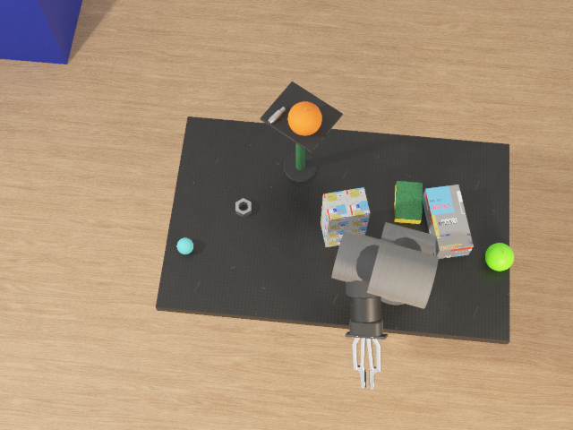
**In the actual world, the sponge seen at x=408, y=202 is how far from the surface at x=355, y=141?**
0.22 m or so.

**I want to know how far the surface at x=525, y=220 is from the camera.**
Its depth is about 2.95 m.

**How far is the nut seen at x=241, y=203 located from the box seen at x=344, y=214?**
About 0.31 m.

